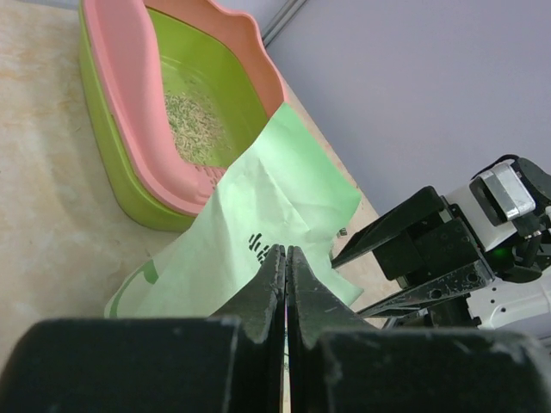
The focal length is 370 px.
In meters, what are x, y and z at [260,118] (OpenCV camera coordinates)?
(-0.025, -0.151, 0.637)

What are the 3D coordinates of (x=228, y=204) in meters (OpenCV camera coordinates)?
(-0.027, -0.001, 0.218)

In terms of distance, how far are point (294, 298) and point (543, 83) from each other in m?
0.867

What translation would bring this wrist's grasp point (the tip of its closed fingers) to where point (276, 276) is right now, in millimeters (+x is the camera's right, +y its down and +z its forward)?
(-4, 1, -41)

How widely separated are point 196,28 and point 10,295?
481mm

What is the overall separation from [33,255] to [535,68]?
0.896m

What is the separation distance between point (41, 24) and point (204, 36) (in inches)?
9.29

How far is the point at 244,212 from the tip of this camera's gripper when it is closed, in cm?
8.2

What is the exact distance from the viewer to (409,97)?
2.848 ft

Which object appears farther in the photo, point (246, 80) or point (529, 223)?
point (246, 80)

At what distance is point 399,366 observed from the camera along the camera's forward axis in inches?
1.21

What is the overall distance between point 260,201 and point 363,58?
0.791 metres

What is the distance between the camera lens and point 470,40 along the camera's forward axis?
0.769m

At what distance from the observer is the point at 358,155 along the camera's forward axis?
97.4 cm

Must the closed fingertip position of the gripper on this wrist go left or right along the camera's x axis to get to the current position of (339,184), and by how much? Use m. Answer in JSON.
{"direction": "right", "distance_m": 0.044}

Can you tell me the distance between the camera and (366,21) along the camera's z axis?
87.3 centimetres

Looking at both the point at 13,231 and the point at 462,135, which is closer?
the point at 13,231

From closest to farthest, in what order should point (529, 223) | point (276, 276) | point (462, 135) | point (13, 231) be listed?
point (276, 276)
point (529, 223)
point (13, 231)
point (462, 135)

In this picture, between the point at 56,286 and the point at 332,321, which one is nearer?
the point at 332,321

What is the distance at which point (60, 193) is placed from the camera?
1.356ft

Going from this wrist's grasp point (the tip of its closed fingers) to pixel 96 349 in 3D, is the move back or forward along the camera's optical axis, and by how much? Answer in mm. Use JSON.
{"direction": "back", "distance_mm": 117}

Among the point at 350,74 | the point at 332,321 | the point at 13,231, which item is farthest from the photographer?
the point at 350,74

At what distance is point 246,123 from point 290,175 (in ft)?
1.400

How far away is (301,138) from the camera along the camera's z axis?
0.262 meters

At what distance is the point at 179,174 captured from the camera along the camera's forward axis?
0.392 metres

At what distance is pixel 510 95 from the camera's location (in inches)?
29.79

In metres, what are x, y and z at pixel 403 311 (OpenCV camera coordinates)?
(0.125, 0.103, 0.359)
